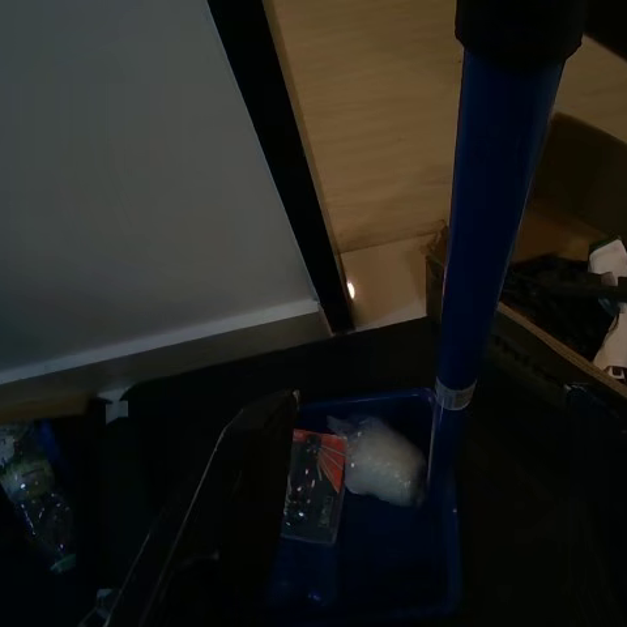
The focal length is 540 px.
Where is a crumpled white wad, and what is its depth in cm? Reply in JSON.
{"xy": [383, 460], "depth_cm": 58.6}
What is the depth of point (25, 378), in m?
0.641
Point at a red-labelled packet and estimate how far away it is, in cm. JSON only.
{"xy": [315, 480], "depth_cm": 60.9}
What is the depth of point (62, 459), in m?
0.656
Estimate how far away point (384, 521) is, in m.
0.607
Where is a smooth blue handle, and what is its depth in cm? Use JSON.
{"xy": [493, 221], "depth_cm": 12.2}
